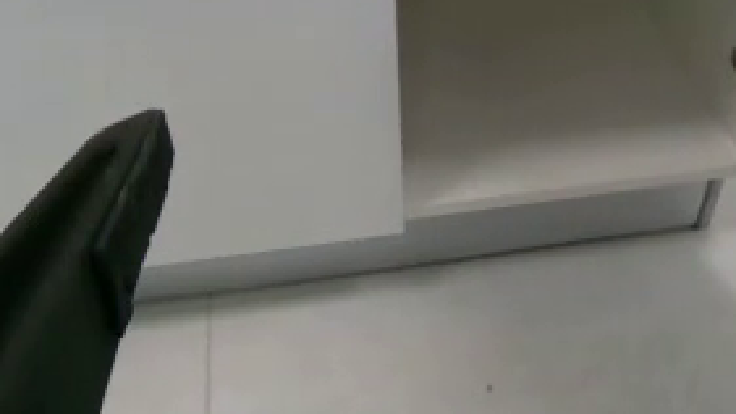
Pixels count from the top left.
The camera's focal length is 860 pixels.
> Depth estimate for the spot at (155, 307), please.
35.5 inches.
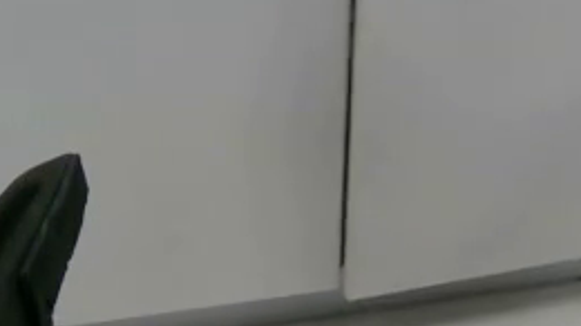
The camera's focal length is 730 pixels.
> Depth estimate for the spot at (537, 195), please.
28.5 inches.
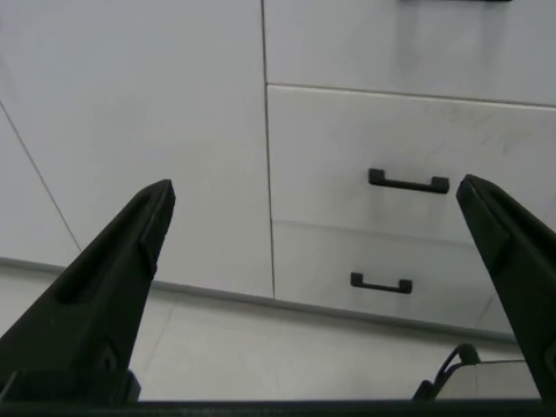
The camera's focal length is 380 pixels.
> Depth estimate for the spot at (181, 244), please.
25.6 inches.
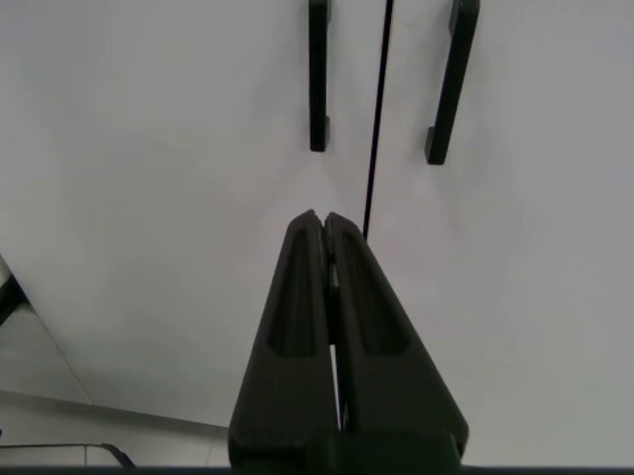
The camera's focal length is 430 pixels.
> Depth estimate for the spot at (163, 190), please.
13.8 inches.
